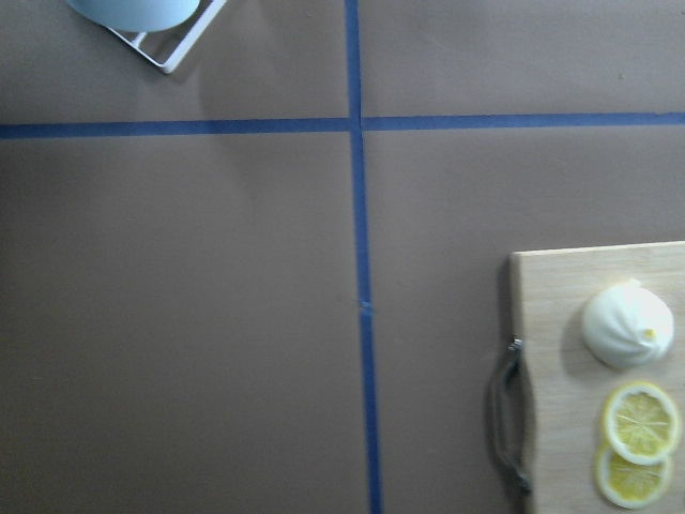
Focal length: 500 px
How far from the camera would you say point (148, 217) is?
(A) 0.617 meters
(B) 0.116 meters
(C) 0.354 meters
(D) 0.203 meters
C
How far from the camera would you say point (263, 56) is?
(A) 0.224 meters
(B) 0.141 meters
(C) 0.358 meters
C
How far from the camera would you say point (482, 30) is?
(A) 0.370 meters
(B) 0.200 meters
A
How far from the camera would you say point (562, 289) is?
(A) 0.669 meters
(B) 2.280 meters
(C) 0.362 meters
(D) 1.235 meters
C
